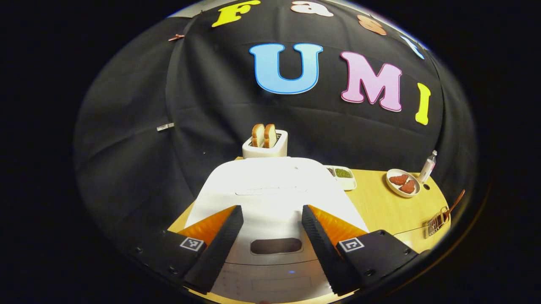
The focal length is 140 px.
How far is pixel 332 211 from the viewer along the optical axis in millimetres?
158

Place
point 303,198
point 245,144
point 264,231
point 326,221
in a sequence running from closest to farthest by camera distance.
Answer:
point 326,221, point 264,231, point 303,198, point 245,144

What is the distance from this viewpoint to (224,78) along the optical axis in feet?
1.738

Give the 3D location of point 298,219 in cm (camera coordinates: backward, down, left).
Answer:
(-15.3, 9.5, -3.6)

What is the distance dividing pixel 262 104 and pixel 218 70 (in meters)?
0.314

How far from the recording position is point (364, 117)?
49.1cm

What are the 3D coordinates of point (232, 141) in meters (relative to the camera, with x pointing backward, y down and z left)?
(-0.698, -0.081, 0.205)

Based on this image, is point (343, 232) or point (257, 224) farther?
point (257, 224)

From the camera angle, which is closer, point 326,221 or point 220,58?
point 326,221

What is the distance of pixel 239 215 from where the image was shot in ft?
0.451

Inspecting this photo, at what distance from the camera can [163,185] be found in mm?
579

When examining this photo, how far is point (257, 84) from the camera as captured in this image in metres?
0.538

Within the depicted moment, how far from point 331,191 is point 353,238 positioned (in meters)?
0.138

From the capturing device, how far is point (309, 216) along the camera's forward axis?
0.125m

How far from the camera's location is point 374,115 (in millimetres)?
469

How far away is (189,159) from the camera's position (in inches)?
28.13

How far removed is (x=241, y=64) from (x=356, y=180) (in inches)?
30.61

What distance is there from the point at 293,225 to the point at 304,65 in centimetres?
63.4

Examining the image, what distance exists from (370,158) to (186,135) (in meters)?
1.022

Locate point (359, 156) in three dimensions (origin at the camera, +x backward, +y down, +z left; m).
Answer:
(-0.581, 0.009, -0.449)

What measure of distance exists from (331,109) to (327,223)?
559 mm

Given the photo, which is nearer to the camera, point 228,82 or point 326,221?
point 326,221

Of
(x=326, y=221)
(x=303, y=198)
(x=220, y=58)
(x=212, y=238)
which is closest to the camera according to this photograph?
(x=212, y=238)
